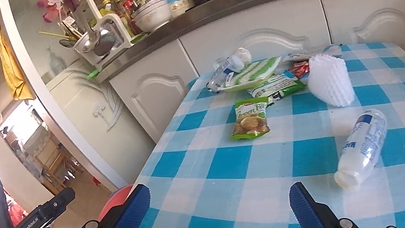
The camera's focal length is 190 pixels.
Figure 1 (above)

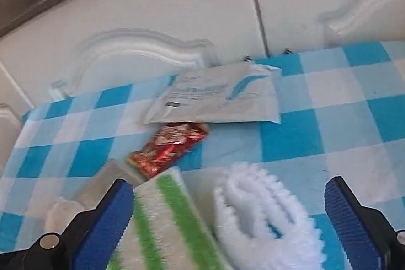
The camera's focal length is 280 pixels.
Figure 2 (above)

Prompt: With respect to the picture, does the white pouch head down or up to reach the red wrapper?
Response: down

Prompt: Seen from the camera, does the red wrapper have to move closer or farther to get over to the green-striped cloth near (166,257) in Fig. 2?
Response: closer

